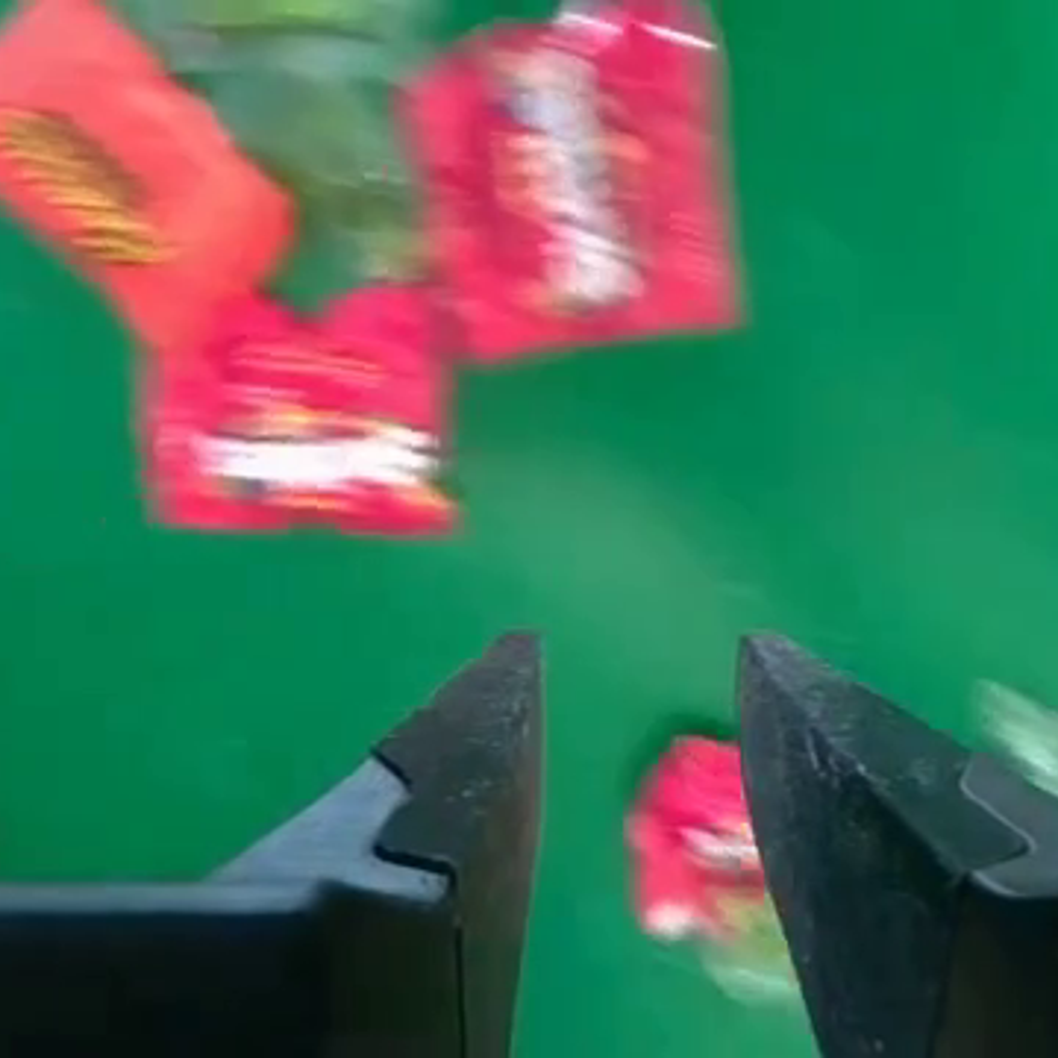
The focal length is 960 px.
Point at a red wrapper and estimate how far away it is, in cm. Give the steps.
Location: (57, 116)
Opposite edges: (44, 240), (180, 90)
Apparent size = sqrt((180 - 44)^2 + (240 - 90)^2) = 202 px
True size ≈ 5.1 cm
Distance = focal length * true size / apparent size = 960 * 5.1 / 202 = 24.2 cm
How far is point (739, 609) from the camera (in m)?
0.272
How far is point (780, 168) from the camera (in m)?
0.243
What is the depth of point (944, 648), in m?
0.273
